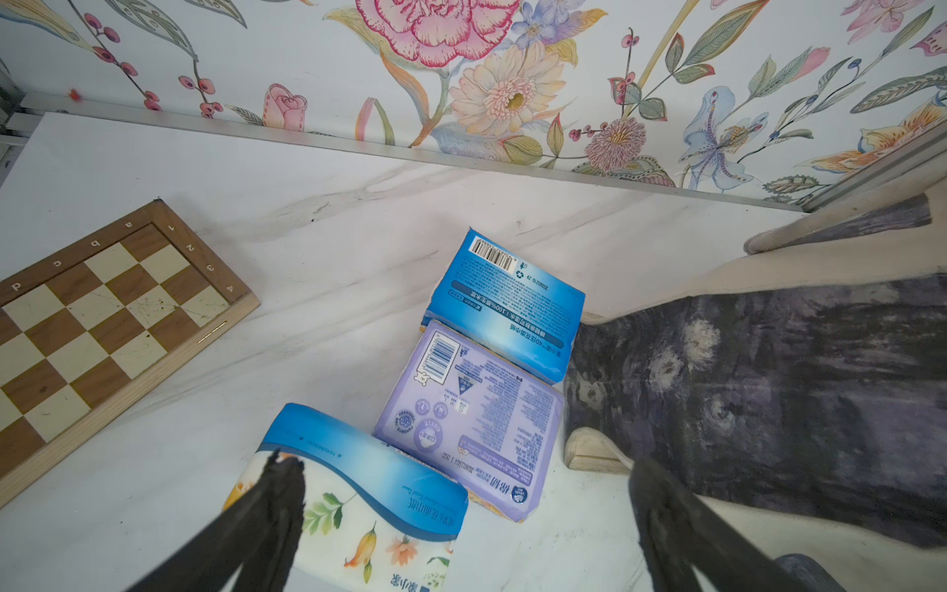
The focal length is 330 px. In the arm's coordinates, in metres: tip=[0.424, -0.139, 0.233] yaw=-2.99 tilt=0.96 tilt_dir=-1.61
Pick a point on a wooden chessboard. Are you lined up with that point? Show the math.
Wooden chessboard: pixel (116, 309)
Going straight down, the gripper lands at: (416, 472)
Error right in the image ≈ -0.230 m
Error up in the image ≈ 0.105 m
Image right, in the arm's axes = (cos(yaw), sin(yaw)) = (cos(-2.99), sin(-2.99)) = (-0.989, -0.151)
Image up, in the arm's axes = (-sin(yaw), cos(yaw)) = (0.151, -0.989)
Move = error right × image right + error up × image up = -0.230 × (-0.989, -0.151) + 0.105 × (0.151, -0.989) = (0.243, -0.069) m
New position = tip + move = (0.424, -0.139) + (0.243, -0.069) = (0.667, -0.208) m
Distance to move = √(0.243² + (-0.069)²) = 0.253 m
Lined up (within 0.02 m)? 0.253 ≥ 0.02, so no
